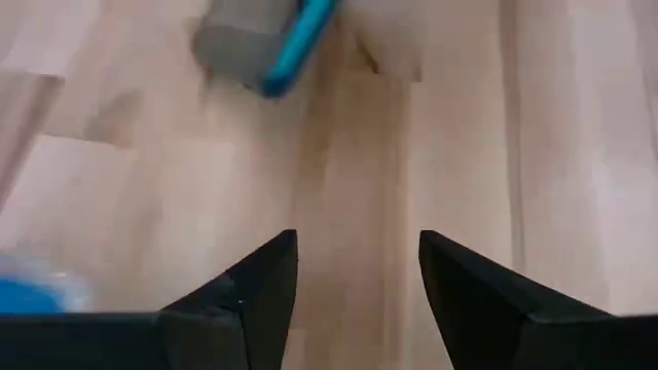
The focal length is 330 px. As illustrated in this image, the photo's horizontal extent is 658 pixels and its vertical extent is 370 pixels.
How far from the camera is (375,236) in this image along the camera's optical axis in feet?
0.49

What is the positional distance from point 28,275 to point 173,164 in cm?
7.0

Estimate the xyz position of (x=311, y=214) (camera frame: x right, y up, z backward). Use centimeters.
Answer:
(-0.9, -1.2, -15.1)

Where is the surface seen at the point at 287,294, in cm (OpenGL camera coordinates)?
(-1.1, -2.7, -8.6)

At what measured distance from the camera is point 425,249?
0.10 meters

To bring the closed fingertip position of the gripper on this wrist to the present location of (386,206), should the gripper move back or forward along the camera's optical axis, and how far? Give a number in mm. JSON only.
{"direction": "forward", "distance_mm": 45}

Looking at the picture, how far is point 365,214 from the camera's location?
6.01 inches

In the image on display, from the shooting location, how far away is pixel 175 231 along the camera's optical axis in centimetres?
14.3

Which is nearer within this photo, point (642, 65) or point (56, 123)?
point (56, 123)

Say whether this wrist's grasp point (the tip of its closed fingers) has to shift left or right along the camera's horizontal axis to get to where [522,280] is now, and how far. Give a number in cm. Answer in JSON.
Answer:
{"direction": "right", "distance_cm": 3.1}

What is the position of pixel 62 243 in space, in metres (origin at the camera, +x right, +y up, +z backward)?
(-0.113, -0.023, -0.138)

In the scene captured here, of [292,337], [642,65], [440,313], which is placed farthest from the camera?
[642,65]

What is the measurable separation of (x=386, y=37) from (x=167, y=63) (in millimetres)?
119

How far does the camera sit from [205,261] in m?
0.14

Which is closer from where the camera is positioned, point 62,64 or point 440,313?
point 440,313

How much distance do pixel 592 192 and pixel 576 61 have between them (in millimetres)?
82

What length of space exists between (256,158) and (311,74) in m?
0.06

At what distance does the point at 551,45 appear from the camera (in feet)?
0.64

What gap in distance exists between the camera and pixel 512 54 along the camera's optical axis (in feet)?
0.62

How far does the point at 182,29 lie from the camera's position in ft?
0.58

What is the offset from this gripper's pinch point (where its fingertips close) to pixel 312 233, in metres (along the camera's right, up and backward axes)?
(-0.019, -0.001, -0.038)

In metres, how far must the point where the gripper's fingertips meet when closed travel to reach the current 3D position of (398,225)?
0.05

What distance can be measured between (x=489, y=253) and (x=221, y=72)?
0.519ft

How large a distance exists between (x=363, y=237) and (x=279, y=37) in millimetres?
114

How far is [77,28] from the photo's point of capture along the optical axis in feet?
0.57

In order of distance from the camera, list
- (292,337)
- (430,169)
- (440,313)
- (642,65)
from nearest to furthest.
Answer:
(440,313) < (292,337) < (430,169) < (642,65)

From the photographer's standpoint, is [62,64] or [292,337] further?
[62,64]
